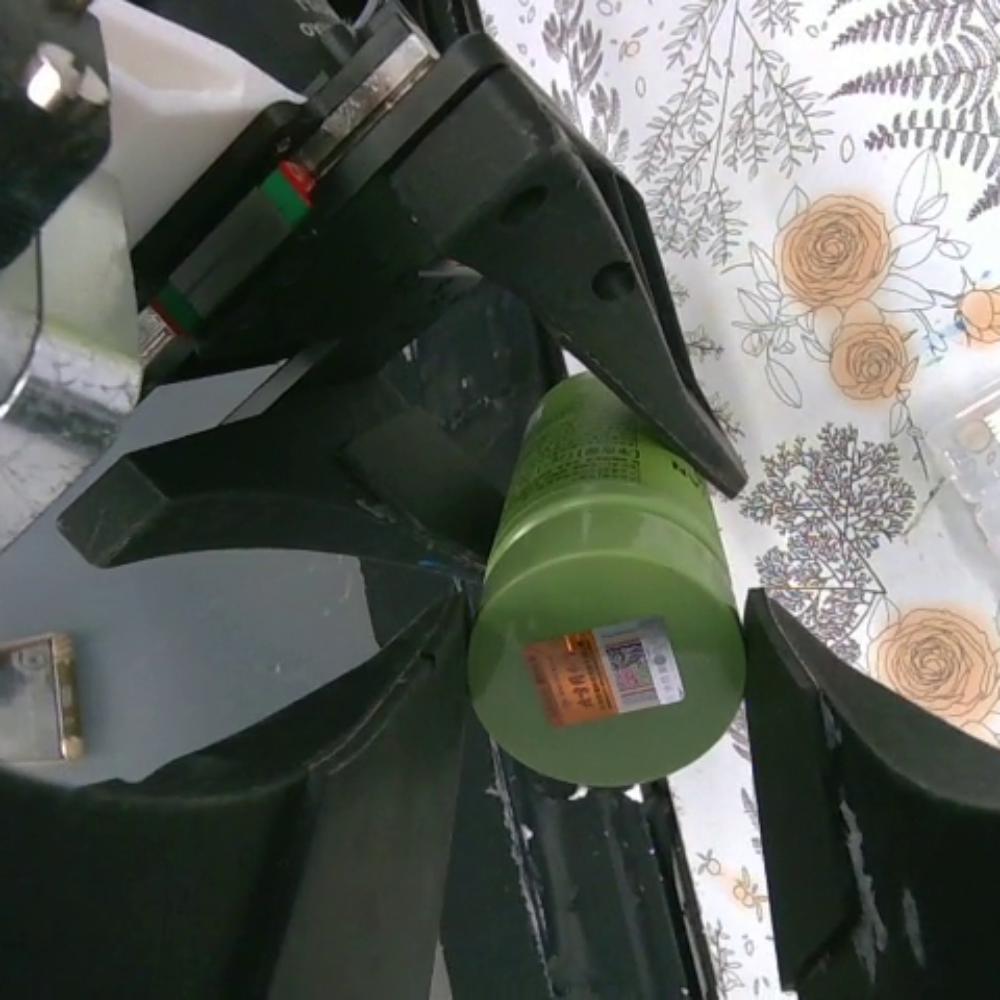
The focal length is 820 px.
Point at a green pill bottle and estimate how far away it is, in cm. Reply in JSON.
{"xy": [607, 640], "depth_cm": 13.9}
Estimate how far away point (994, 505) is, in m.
0.241
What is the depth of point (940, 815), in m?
0.056
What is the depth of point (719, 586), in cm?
13.9
